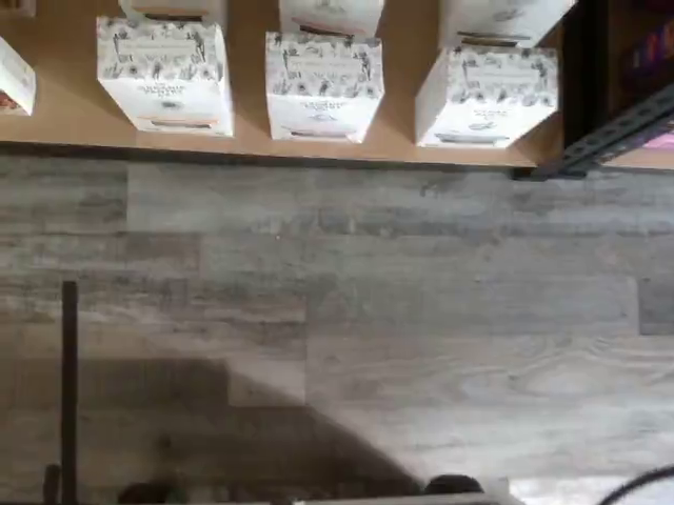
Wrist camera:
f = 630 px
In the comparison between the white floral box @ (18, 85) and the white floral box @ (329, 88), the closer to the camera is the white floral box @ (329, 88).
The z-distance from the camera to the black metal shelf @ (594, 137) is 72.3 cm.
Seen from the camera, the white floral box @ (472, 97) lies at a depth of 66.9 cm.
